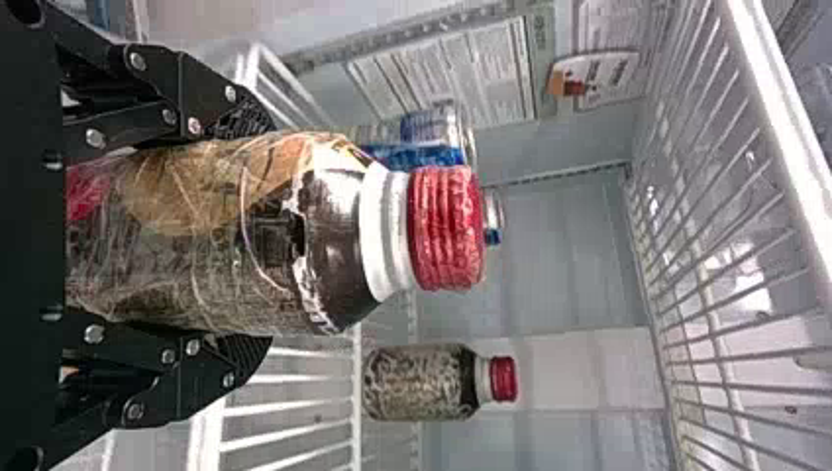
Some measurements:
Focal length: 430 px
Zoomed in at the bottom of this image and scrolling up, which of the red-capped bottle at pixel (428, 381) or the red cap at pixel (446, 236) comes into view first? the red-capped bottle
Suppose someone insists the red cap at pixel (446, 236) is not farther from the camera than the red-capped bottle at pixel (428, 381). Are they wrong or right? right
